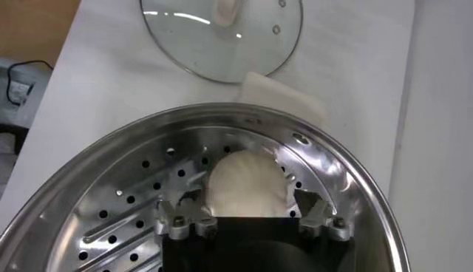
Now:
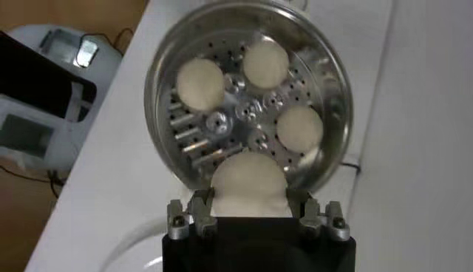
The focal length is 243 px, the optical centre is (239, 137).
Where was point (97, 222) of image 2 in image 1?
out of view
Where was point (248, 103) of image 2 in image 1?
hidden
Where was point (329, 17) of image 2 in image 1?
[331, 51]
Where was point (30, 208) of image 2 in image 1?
out of view
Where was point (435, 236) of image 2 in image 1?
out of view
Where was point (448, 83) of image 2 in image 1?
out of view
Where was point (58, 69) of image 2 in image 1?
out of view
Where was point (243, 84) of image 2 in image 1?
hidden
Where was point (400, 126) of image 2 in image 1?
[444, 219]
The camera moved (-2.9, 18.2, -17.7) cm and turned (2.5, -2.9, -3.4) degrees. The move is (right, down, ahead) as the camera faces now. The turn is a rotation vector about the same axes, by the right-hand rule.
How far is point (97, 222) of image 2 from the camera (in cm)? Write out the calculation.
Same point in image 1: out of view, so can't triangulate
Estimated depth ≈ 46.5 cm
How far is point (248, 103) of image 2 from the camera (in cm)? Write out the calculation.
Same point in image 1: hidden, so can't triangulate
Estimated depth ≈ 40.1 cm
